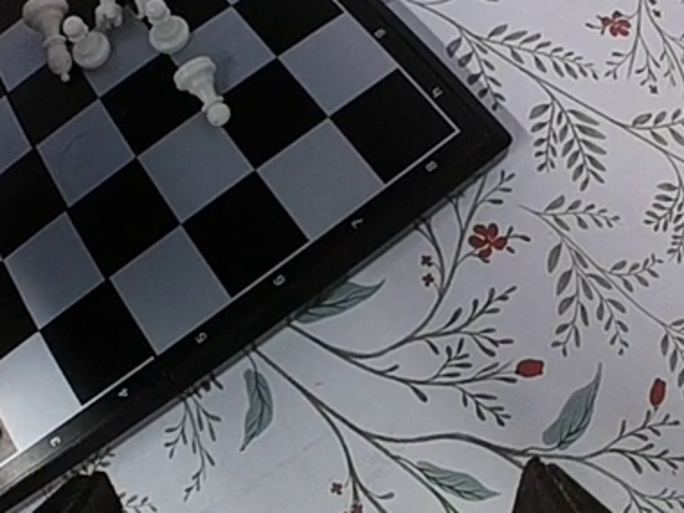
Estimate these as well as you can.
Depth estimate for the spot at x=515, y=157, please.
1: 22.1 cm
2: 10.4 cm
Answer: 1
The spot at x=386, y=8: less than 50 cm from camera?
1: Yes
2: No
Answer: 1
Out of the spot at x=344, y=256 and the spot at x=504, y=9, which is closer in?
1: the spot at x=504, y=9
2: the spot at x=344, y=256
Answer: 2
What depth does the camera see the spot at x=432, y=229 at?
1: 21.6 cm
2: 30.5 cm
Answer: 1
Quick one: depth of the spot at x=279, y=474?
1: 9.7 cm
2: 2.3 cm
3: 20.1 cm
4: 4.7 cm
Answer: 3
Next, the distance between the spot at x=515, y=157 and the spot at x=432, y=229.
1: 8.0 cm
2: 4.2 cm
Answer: 2
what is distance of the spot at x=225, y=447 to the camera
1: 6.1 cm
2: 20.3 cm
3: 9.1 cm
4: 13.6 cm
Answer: 2
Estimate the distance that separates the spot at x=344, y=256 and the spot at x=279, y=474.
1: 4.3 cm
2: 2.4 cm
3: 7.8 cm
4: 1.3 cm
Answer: 3
